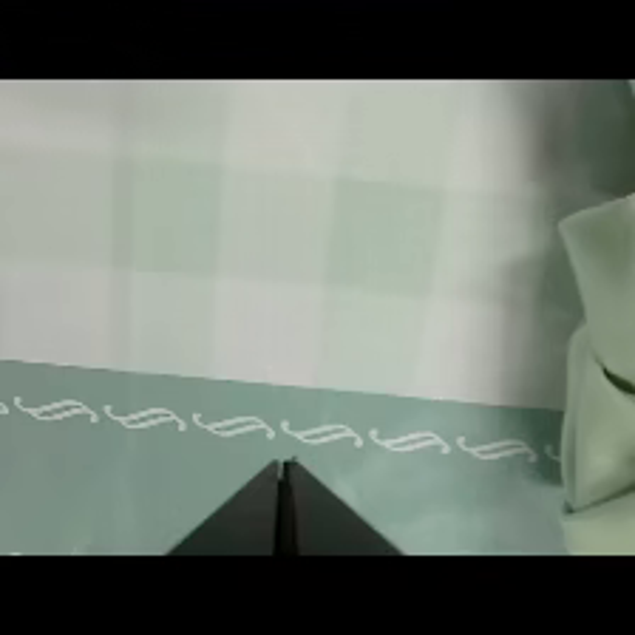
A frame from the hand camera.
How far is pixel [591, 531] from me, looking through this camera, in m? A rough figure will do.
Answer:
0.28
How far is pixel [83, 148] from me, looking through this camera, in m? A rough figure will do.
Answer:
0.25
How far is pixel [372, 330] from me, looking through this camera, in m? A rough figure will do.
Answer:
0.26
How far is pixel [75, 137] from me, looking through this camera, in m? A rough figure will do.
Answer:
0.25
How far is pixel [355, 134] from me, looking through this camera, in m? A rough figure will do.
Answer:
0.24
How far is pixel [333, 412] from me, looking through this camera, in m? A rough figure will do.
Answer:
0.27
